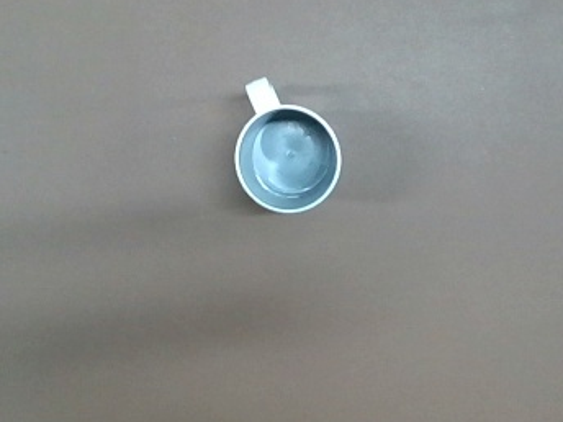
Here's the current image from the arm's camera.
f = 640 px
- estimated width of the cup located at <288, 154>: 8.8 centimetres
